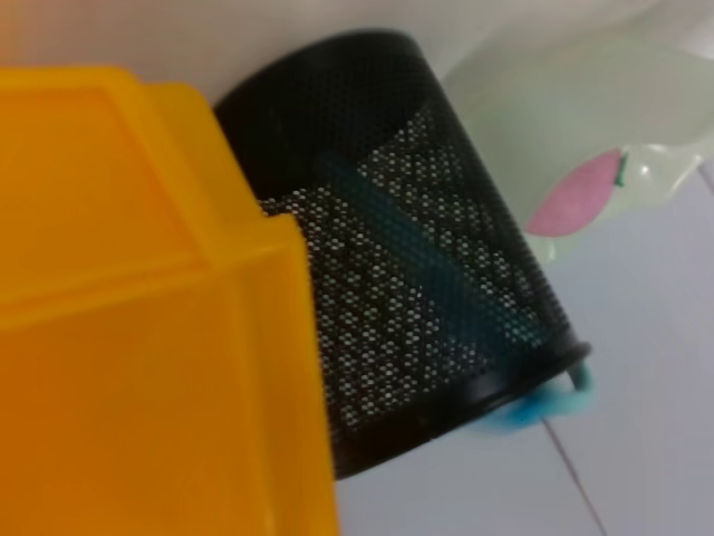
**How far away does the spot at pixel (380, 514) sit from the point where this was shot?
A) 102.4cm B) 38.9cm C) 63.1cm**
B

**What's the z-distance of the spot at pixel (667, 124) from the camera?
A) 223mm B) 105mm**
A

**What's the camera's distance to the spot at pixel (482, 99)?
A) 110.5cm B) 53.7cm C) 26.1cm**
C

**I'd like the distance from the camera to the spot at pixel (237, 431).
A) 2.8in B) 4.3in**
B

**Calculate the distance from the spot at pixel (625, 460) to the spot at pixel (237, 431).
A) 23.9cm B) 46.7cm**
B

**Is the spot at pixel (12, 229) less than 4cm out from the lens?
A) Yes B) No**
B

